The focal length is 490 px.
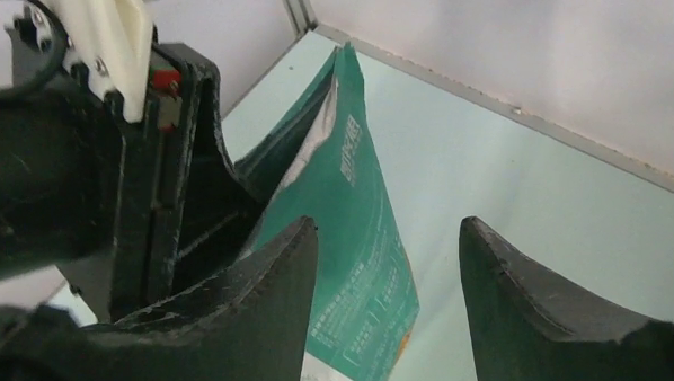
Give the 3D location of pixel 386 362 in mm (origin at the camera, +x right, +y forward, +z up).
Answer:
(35, 342, -120)

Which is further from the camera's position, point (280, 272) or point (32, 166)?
point (32, 166)

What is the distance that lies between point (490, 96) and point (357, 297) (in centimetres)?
45.7

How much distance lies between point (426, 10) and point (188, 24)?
31.3cm

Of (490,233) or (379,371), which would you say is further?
(379,371)

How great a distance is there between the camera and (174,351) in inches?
2.24

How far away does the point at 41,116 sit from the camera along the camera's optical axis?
5.85 inches

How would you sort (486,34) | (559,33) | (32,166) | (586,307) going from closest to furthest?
(586,307), (32,166), (559,33), (486,34)

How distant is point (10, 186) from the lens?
5.54 inches

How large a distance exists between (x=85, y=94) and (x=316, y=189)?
0.115 meters

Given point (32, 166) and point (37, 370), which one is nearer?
point (37, 370)

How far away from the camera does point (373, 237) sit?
0.965 feet

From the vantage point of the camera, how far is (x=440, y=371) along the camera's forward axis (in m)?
0.500

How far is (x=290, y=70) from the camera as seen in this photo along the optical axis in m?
0.746

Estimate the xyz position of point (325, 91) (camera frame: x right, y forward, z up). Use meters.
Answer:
(-0.005, 0.241, 0.049)

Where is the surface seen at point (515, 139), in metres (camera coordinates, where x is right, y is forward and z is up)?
(0.232, 0.606, 0.066)

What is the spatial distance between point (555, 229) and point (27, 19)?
524mm

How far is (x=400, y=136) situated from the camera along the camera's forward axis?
645 millimetres

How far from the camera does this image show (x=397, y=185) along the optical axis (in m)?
0.613

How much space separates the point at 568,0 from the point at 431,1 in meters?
0.179

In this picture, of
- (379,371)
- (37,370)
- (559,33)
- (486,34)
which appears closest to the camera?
(37,370)

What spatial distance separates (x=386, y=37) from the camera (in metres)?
0.711

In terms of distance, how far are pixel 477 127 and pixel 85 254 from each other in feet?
1.786
